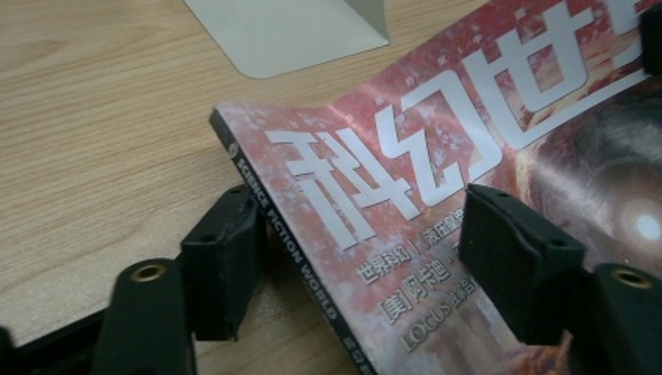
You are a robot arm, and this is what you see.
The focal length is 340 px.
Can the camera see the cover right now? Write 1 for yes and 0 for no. 1
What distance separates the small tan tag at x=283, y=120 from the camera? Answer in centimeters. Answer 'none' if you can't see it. none
